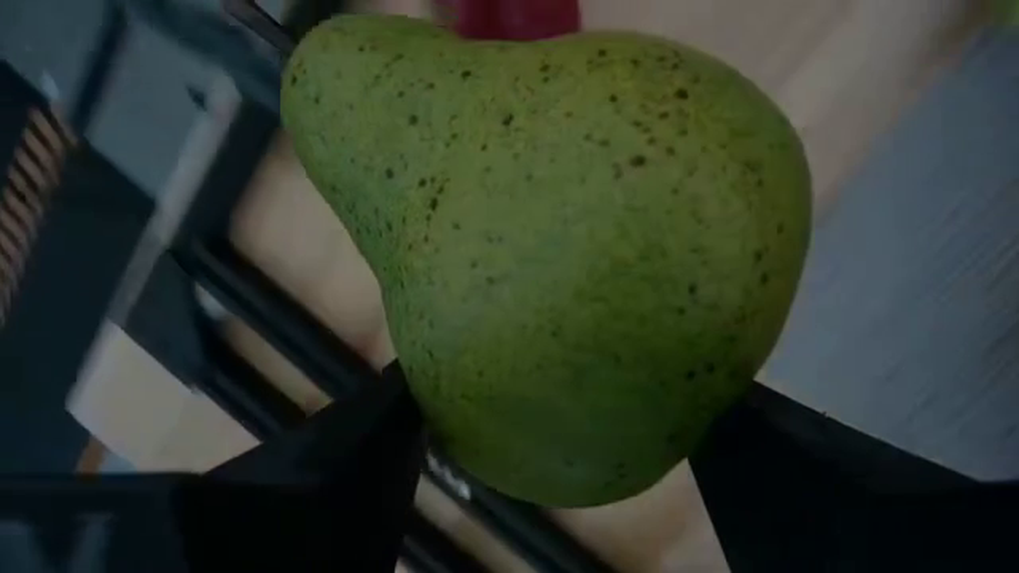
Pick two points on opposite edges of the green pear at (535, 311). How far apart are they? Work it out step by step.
True size ≈ 7.5 cm
Endpoints: (523, 498), (553, 38)
Apparent size = √((553 − 523)² + (498 − 38)²) = 461 px
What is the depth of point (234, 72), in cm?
23.4
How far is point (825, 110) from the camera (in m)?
0.210
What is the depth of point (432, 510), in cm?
29.7
